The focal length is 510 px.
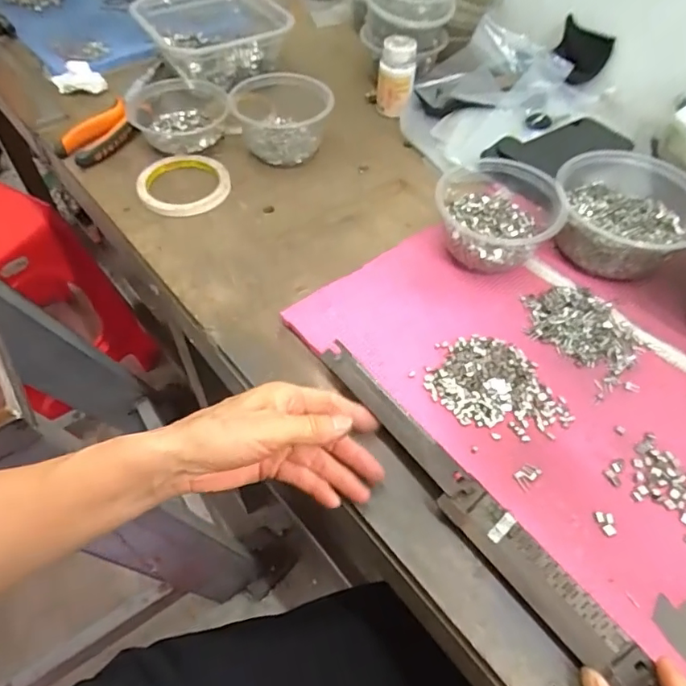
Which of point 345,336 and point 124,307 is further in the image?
point 124,307

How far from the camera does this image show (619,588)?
0.33 meters

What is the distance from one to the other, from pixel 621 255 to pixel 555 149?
8.65 inches

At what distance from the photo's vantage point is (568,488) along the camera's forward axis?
1.199 feet

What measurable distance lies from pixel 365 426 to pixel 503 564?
0.430 ft

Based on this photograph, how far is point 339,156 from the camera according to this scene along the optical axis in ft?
1.99

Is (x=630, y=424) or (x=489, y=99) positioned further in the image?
(x=489, y=99)

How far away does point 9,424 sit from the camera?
0.45 meters

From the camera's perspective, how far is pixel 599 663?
0.30 metres

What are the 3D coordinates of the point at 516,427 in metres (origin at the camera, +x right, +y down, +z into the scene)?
(0.133, 0.065, 0.391)

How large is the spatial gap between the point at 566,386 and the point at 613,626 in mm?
176

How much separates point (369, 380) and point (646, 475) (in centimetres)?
21.1

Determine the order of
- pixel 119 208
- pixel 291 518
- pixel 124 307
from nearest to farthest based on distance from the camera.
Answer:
pixel 119 208 → pixel 291 518 → pixel 124 307

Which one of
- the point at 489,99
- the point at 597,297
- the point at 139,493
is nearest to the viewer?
the point at 139,493

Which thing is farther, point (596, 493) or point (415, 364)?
point (415, 364)

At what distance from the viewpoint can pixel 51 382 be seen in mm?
772

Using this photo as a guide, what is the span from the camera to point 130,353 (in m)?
1.17

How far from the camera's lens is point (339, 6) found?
0.86 meters

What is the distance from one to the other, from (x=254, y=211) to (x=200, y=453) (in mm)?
320

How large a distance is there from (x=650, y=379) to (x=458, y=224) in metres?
0.21

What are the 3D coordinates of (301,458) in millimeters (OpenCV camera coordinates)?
(-29, 82, 364)

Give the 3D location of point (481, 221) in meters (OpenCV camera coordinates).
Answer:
(0.131, -0.115, 0.484)

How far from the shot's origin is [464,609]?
330 millimetres
